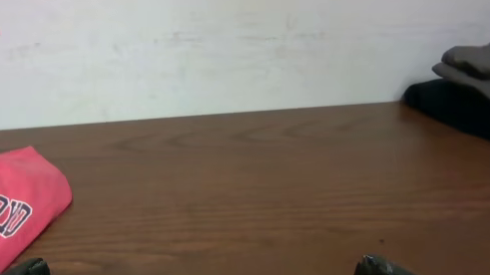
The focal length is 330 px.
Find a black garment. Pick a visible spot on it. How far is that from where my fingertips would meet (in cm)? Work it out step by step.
Where the fingertips would meet: pixel (200, 273), depth ≈ 9.5 cm
Black garment: pixel (453, 103), depth ≈ 57.9 cm
Ahead = object depth - fingertip depth = 57.9 - 9.5 = 48.4 cm
Right of the fingertips ≈ 45.1 cm
Down from the fingertips ≈ -13.5 cm
Straight-line distance = √(ahead² + right² + down²) = √(48.4² + 45.1² + (-13.5)²) = 67.5 cm
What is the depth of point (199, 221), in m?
0.371
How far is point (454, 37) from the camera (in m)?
0.654
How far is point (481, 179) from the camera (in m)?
0.445
